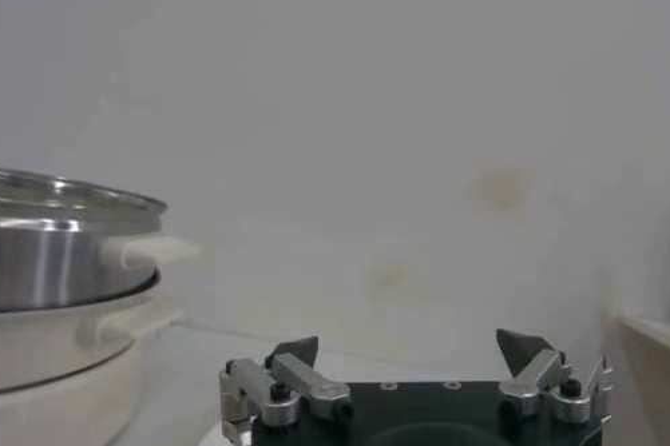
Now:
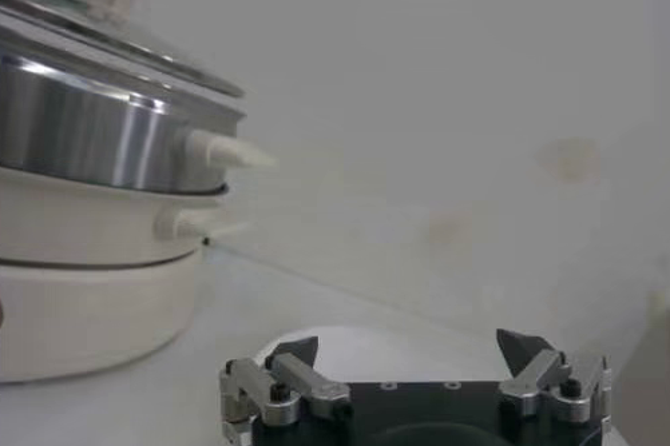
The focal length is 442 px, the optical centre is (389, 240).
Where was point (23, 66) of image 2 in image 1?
out of view
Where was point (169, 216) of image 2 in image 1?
[90, 326]
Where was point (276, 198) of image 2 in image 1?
[226, 265]
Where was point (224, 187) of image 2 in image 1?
[155, 276]
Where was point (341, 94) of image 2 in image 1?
[277, 157]
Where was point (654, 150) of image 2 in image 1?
[578, 172]
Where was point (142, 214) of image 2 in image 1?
[63, 328]
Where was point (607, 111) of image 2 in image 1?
[529, 143]
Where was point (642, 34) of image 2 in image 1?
[549, 69]
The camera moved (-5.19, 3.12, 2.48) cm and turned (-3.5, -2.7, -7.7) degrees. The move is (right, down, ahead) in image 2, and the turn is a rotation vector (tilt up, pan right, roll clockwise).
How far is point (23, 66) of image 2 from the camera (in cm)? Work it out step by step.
Match in image 1: out of view, so can't triangulate
Estimated depth: about 23.7 cm
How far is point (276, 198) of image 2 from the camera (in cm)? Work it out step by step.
Match in image 1: (226, 265)
Lens distortion: small
Corrected for the turn = (226, 265) rotated by (3.5, 2.7, 7.7) degrees = (249, 218)
Shift in x = 249 - 276 = -27 px
Pixels from centre = 249 - 389 = -140 px
Depth = (focal length * move right - pixels from centre * move ahead) / shift = (442 * (-5.19) - (-140) * 2.48) / (-27) = (-2293.98 - (-347.2)) / (-27) = -1946.78 / (-27) = 72.1 cm
